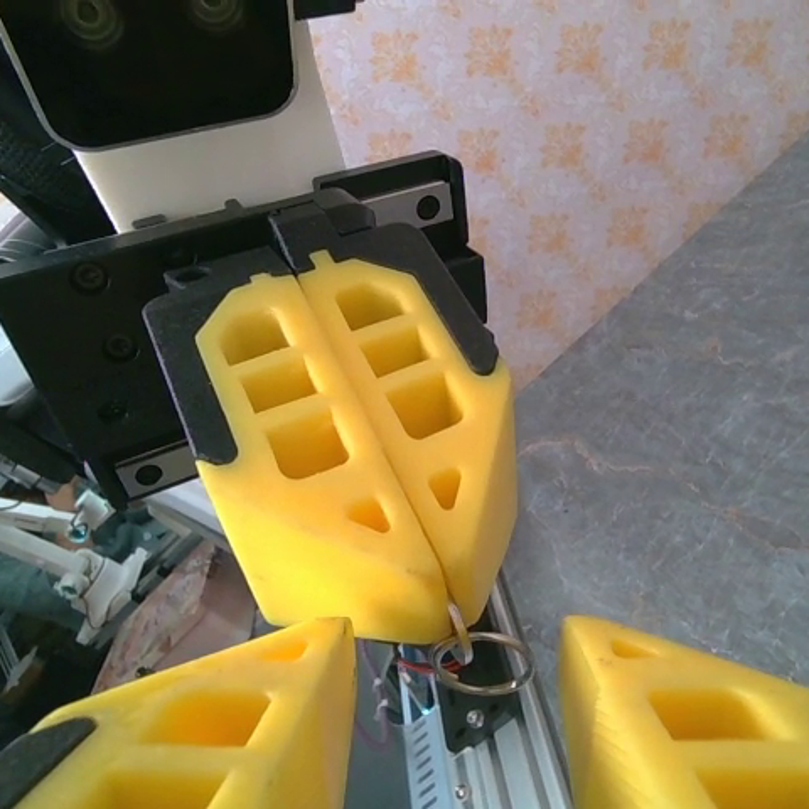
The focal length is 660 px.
Operator: Say how far the tool tip is from the key at (455, 621). I need it in inches.
Robot: 0.2 inches
